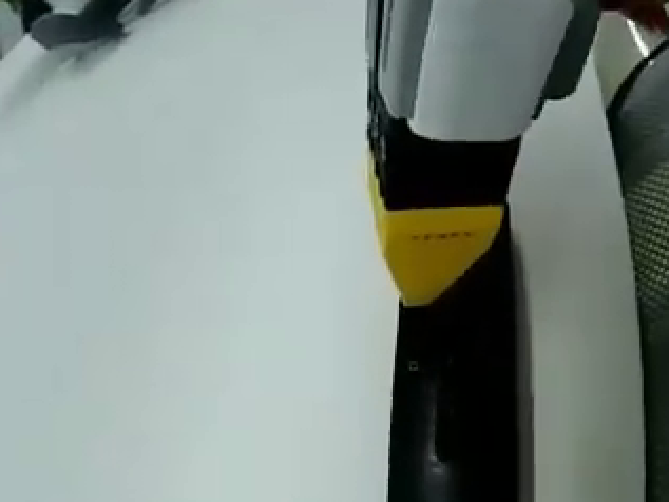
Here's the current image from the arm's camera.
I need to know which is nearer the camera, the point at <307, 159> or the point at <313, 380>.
The point at <313, 380>.
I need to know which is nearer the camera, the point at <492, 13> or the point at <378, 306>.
The point at <492, 13>.
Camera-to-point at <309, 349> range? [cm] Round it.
16 cm.
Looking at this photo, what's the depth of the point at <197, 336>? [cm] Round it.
17 cm.
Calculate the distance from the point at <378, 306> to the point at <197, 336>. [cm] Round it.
7 cm.
